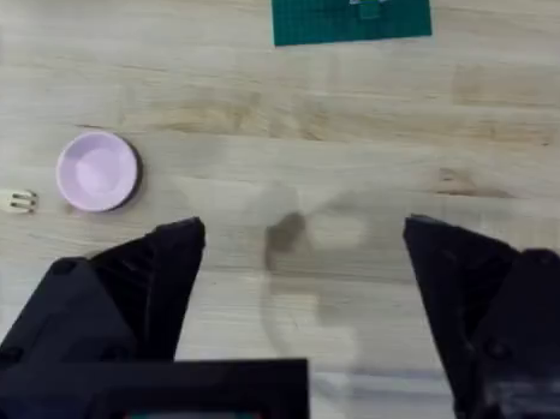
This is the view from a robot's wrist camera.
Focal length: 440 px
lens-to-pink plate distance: 436 millimeters
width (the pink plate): 81 millimeters
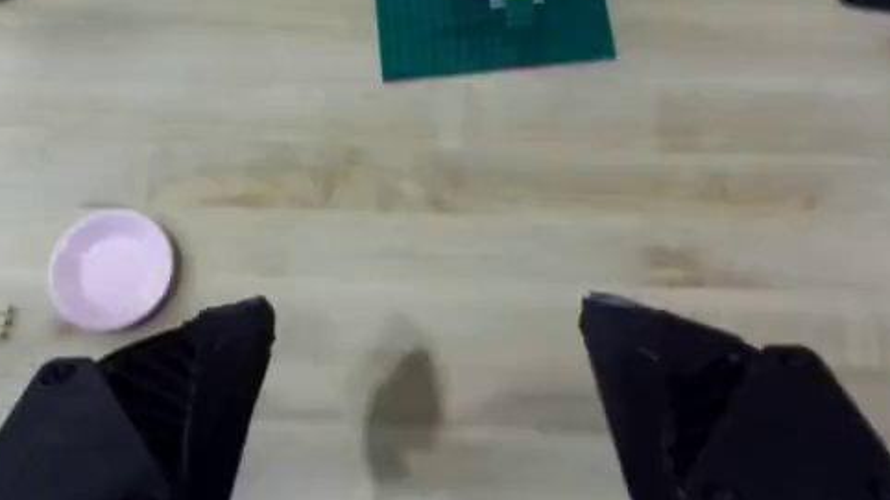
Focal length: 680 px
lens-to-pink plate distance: 432 millimeters
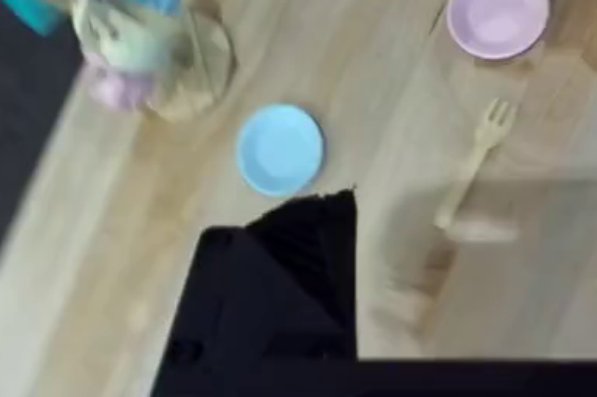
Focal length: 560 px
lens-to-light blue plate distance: 495 millimeters
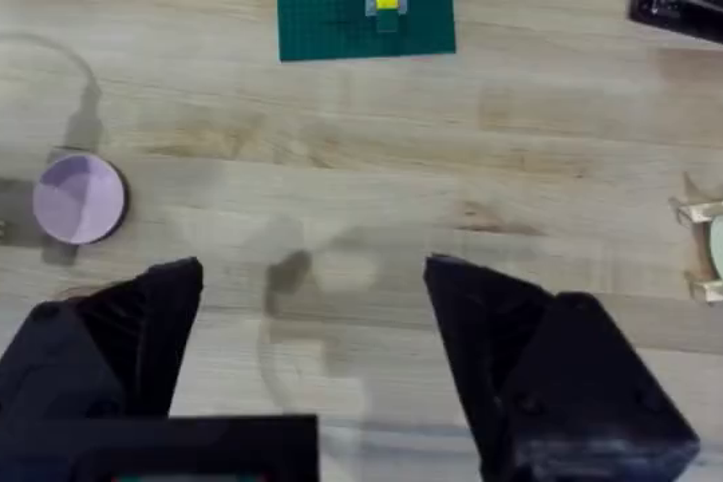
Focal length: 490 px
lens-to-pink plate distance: 434 millimeters
